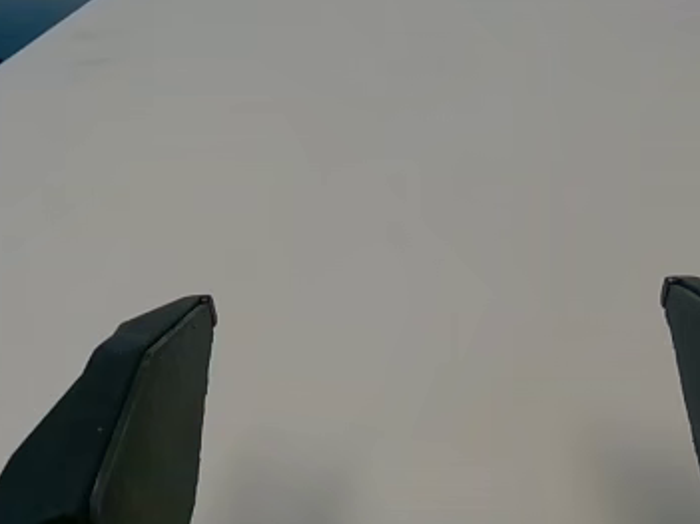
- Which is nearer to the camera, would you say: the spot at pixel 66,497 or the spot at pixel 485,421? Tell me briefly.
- The spot at pixel 66,497 is closest.
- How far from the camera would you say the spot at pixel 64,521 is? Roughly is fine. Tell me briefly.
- Roughly 3 inches.
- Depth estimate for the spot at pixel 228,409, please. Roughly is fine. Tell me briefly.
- Around 8 inches.
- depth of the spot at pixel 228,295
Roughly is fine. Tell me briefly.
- 10 inches.
